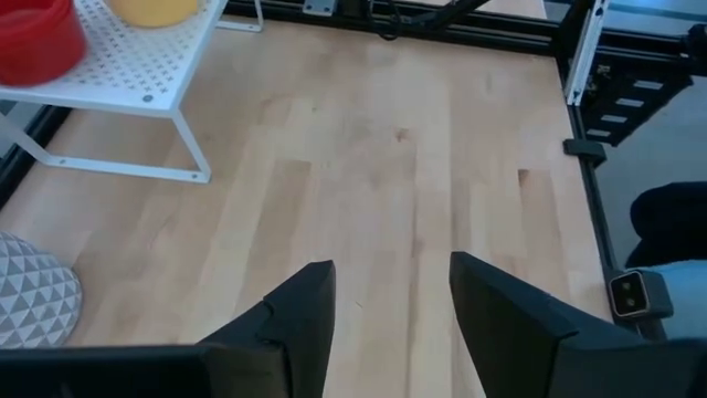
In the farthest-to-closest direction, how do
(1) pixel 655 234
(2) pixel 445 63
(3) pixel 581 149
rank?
(1) pixel 655 234 → (2) pixel 445 63 → (3) pixel 581 149

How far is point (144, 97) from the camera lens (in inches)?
13.22

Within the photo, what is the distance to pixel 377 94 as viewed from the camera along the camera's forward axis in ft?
1.787

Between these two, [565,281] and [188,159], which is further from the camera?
[188,159]

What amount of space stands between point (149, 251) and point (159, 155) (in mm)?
136

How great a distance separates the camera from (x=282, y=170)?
0.467 m

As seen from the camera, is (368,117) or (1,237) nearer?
(1,237)

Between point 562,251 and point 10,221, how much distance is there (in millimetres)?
654

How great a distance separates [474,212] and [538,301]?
1.312ft

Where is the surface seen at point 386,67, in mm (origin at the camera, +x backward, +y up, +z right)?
(-575, 217, 48)

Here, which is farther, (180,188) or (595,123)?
(595,123)

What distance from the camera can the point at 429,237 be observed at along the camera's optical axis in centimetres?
43.4

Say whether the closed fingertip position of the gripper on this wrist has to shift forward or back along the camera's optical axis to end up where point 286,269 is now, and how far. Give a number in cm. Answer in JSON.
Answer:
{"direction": "forward", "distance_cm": 29.4}

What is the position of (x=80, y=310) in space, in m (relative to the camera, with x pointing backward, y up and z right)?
(-0.366, -0.111, -0.286)

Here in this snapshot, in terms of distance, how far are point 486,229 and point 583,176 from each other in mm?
177

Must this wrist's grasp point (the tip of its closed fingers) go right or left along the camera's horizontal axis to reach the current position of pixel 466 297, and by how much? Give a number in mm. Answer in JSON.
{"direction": "right", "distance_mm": 18}

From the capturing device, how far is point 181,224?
1.382 feet

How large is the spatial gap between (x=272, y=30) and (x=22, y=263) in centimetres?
47.6

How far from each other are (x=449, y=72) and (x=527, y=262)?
326mm

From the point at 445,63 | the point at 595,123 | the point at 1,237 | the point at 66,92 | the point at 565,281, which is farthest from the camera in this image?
the point at 595,123

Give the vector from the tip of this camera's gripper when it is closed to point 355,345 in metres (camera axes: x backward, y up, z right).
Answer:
(-0.259, -0.128, -0.011)

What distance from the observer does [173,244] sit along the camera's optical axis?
0.409 m

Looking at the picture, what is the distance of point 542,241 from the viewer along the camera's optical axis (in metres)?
0.441

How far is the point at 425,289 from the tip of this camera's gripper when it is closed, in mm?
311

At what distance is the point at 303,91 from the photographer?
1.763ft

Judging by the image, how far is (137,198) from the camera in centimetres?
43.5

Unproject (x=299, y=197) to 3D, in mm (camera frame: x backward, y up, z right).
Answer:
(-450, 7, -71)
